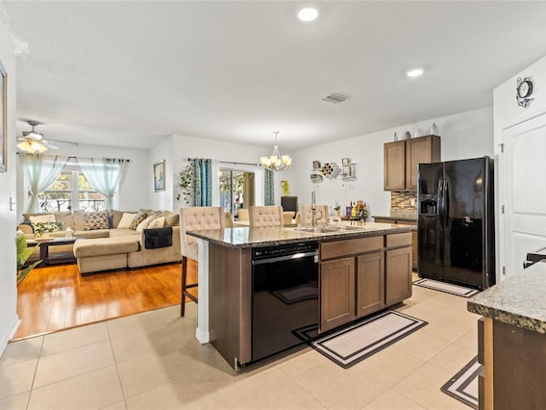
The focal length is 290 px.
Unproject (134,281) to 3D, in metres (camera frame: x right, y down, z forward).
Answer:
(-2.02, 1.11, 4.28)

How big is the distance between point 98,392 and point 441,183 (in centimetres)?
439

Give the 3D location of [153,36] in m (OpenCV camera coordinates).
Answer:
(-1.03, -1.46, 2.53)

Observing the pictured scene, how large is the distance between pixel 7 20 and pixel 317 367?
11.7ft

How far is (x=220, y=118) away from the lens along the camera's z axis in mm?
5006

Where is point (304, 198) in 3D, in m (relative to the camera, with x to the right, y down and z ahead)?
(0.86, -0.17, 7.74)

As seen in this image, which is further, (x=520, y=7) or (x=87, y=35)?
(x=87, y=35)

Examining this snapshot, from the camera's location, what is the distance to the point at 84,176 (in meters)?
7.66

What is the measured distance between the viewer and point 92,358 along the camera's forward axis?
222 cm

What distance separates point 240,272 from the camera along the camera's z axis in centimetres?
194

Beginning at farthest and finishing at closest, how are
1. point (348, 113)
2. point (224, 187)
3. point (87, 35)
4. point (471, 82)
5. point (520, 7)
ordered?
point (224, 187)
point (348, 113)
point (471, 82)
point (87, 35)
point (520, 7)

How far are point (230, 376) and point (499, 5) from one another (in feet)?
10.7

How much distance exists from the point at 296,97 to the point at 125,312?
10.9 ft

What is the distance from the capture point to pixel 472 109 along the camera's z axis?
430 cm

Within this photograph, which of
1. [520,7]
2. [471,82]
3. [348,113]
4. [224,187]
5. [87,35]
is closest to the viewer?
[520,7]

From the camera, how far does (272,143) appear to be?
7246 millimetres

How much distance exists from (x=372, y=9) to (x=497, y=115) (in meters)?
2.52

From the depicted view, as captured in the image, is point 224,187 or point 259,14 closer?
point 259,14

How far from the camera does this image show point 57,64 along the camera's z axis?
10.2ft

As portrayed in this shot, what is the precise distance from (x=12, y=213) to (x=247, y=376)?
255cm

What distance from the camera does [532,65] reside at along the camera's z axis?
2.89m

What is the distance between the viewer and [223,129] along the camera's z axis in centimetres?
576

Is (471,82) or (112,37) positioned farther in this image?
(471,82)
